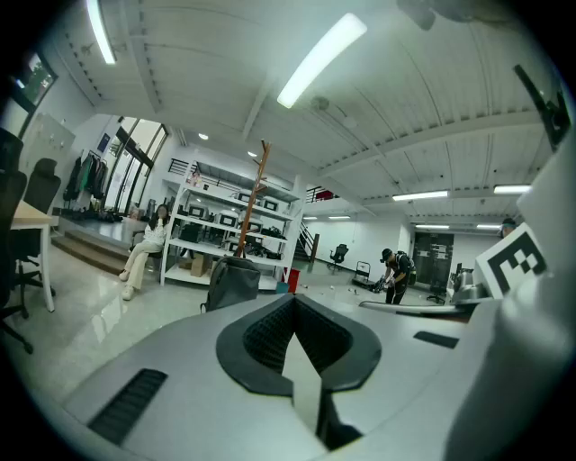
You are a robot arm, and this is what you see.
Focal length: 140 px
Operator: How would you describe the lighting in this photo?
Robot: The room is brightly lit by elongated ceiling lights, with additional daylight entering through windows on the left.
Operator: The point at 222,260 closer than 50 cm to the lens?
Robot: No
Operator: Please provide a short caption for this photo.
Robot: A wide-angle view from a gripper-mounted camera shows a bright, open workspace with shelves, chairs and people.
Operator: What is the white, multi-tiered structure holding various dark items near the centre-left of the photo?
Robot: A shelving unit
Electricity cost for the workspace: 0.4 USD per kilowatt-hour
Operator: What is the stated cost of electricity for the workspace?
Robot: The stated cost of electricity is 0.4 USD per kilowatt-hour.
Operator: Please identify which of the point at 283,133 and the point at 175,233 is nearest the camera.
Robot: The point at 175,233
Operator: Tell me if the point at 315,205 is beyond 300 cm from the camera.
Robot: Yes
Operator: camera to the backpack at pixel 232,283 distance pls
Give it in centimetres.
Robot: 70 cm
